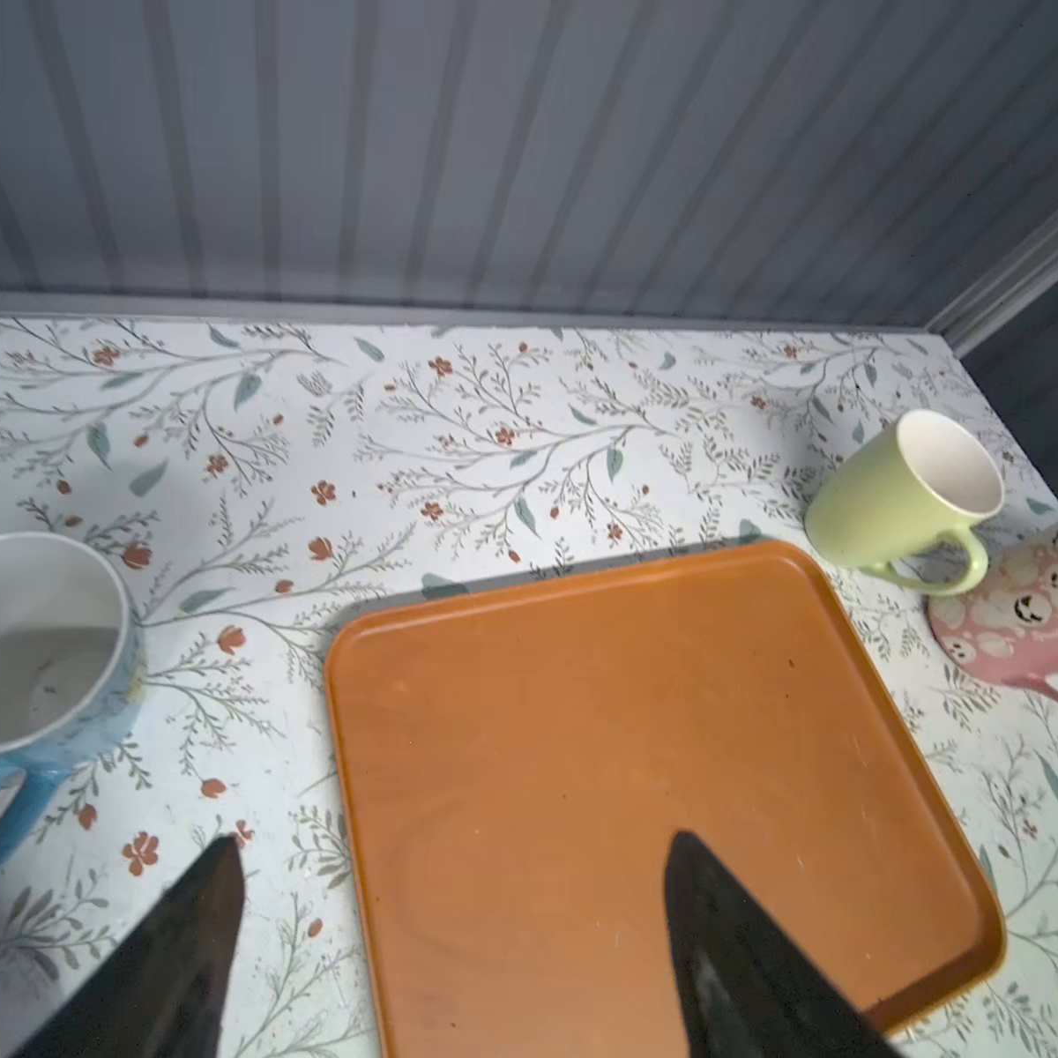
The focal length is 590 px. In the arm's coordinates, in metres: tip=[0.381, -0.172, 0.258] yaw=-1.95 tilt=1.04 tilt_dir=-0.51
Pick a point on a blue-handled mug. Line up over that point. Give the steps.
Blue-handled mug: pixel (11, 641)
Going straight down, the gripper lands at: (343, 901)
Error right in the picture ≈ -0.166 m
Error up in the picture ≈ 0.095 m
Picture right, in the arm's axes = (cos(yaw), sin(yaw)) = (cos(-1.95), sin(-1.95)) = (-0.370, -0.929)
Picture up, in the arm's axes = (-sin(yaw), cos(yaw)) = (0.929, -0.370)
Move = error right * picture right + error up * picture up = -0.166 * (-0.370, -0.929) + 0.095 * (0.929, -0.370) = (0.150, 0.119) m
Target = tip + move = (0.381, -0.172) + (0.150, 0.119) = (0.531, -0.053) m
Distance to move = sqrt(0.150^2 + 0.119^2) = 0.191 m
Lined up to begin with (within 0.02 m)? 0.191 >= 0.02, so no
